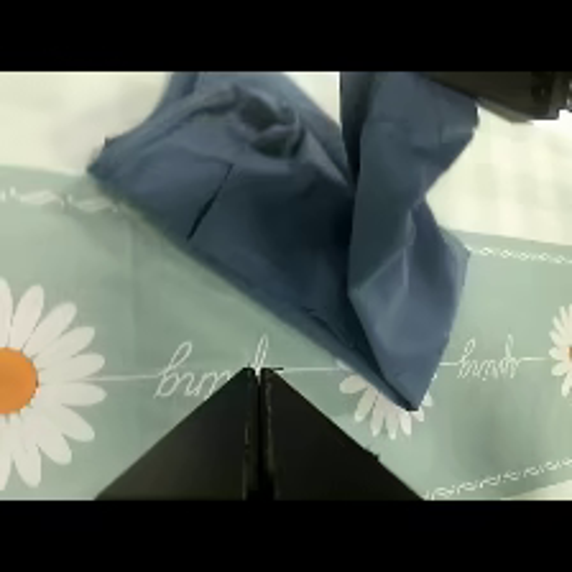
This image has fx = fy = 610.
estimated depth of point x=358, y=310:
0.49 m.
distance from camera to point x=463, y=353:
0.59 m.
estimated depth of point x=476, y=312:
0.61 m.
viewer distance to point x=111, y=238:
0.40 m.
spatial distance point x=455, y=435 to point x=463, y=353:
0.08 m.
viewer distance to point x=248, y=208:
0.46 m.
